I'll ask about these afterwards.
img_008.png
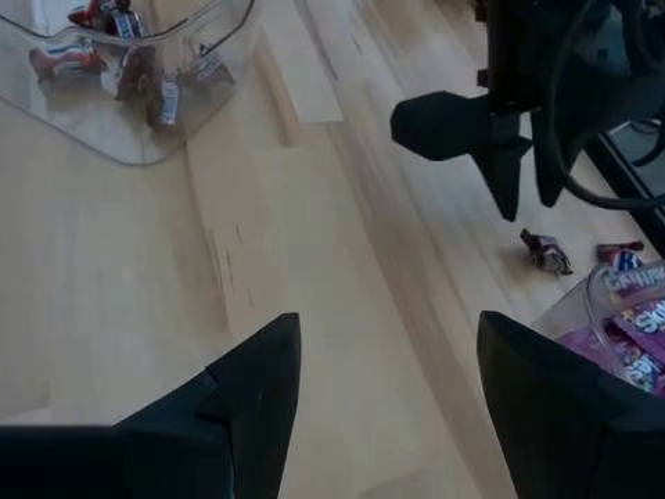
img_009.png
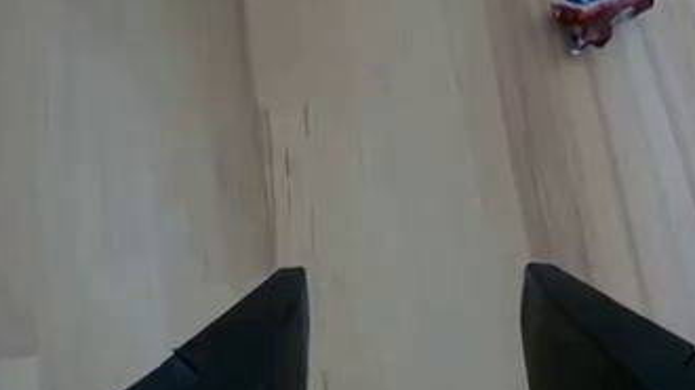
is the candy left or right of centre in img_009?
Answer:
right
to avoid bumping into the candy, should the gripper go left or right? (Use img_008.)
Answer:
right
